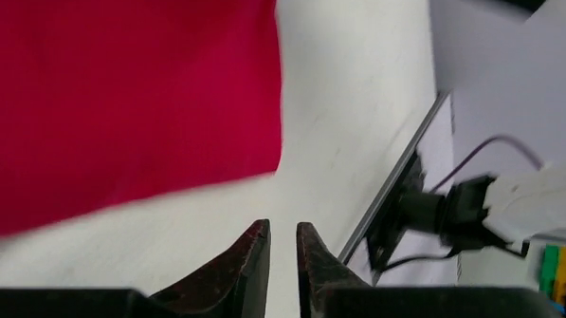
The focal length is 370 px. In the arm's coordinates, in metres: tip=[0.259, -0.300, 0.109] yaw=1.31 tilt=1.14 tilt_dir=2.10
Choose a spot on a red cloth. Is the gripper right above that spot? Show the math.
Red cloth: pixel (139, 61)
Spot straight below the gripper: (136, 200)
Error right in the image ~ 0.003 m
Error up in the image ~ 0.073 m
Image right, in the arm's axes = (cos(yaw), sin(yaw)) = (cos(1.31), sin(1.31)) = (0.258, 0.966)
Image up, in the arm's axes = (-sin(yaw), cos(yaw)) = (-0.966, 0.258)
Move = error right * image right + error up * image up = 0.003 * (0.258, 0.966) + 0.073 * (-0.966, 0.258) = (-0.070, 0.022) m
New position = tip + move = (0.259, -0.300) + (-0.070, 0.022) = (0.189, -0.278) m
Length of the move = sqrt((-0.070)**2 + 0.022**2) = 0.073 m
Lined up (within 0.02 m)? 0.073 >= 0.02, so no
